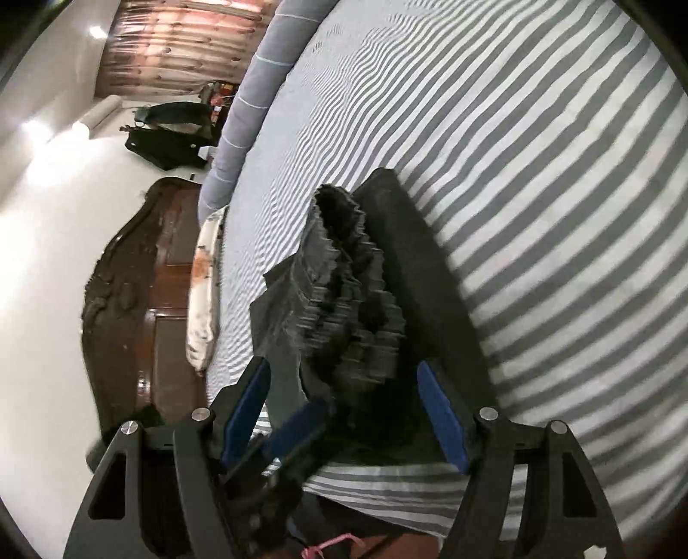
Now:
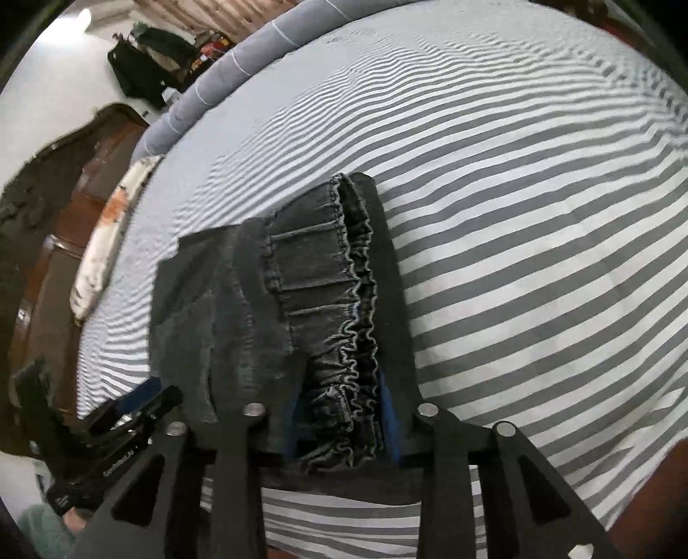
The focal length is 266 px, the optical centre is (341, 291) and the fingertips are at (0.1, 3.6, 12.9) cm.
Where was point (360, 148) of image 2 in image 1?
[377, 143]
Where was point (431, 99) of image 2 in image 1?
[415, 67]
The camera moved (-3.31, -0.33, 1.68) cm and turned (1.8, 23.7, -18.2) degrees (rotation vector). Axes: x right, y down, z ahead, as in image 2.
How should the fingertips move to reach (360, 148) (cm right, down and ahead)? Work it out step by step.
Match in image 1: (377, 143)
Lens distortion: too large to triangulate
Depth ≈ 20.9 cm
Right of the camera ≈ 1.7 cm
Down from the camera ≈ -12.5 cm
Offset = (right, down, depth) − fingertips = (1.7, -12.5, 20.9) − (0.1, 3.6, 12.9) = (1.6, -16.1, 8.0) cm
Between the fingers? no
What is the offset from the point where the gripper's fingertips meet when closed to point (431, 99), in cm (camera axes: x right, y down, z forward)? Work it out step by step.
Match in image 1: (415, 67)
Lens distortion: too large to triangulate
Depth ≈ 19.2 cm
Right of the camera ≈ 8.5 cm
Down from the camera ≈ -18.2 cm
Offset = (right, down, depth) − fingertips = (8.5, -18.2, 19.2) − (0.1, 3.6, 12.9) = (8.4, -21.8, 6.3) cm
Between the fingers? no
